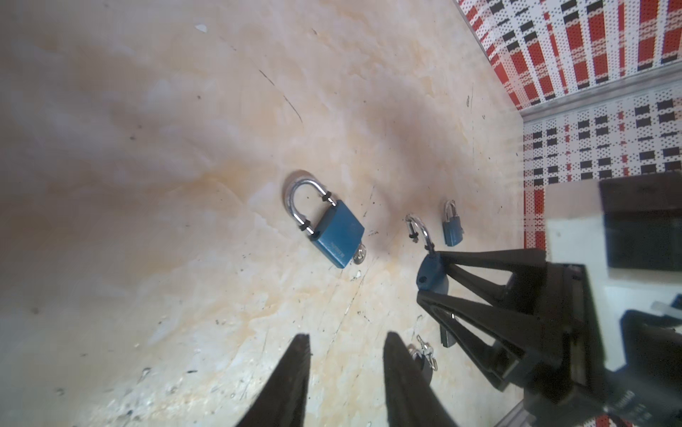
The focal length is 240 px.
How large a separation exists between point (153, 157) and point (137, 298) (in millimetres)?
75

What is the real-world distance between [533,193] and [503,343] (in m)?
0.727

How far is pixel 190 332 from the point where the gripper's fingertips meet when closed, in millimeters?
111

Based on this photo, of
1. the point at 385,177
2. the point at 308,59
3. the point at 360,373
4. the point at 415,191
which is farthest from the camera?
the point at 415,191

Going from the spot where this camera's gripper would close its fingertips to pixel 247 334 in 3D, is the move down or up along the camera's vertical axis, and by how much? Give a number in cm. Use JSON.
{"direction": "down", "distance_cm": 3.1}

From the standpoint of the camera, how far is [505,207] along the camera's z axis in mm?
559

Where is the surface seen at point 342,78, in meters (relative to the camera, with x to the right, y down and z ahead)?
(-0.004, -0.125, 0.242)

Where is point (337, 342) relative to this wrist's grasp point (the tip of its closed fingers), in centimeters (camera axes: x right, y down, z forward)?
(-0.7, 6.2, 12.8)

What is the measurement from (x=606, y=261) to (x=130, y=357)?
240mm

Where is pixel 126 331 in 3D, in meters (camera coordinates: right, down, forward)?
(-0.119, 0.061, 0.129)

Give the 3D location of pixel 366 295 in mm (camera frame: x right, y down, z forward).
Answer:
(22, 82, 250)

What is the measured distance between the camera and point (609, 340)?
12.0 cm

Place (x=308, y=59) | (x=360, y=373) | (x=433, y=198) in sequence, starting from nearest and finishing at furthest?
(x=308, y=59), (x=360, y=373), (x=433, y=198)

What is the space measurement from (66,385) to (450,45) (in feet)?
1.798

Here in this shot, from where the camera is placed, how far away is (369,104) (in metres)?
0.266

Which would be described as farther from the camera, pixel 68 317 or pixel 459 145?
pixel 459 145

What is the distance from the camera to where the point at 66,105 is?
0.119 meters

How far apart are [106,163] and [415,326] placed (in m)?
0.321

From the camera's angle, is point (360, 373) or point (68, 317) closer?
point (68, 317)

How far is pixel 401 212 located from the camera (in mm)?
296

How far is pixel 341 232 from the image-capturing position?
21.1cm

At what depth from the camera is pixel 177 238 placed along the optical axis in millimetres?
146

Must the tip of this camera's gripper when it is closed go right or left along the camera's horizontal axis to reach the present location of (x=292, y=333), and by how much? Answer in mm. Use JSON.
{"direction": "left", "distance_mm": 42}

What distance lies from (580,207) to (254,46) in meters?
0.225

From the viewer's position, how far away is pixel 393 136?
0.293m

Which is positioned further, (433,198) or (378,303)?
(433,198)

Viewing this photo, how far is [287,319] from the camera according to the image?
0.191 meters
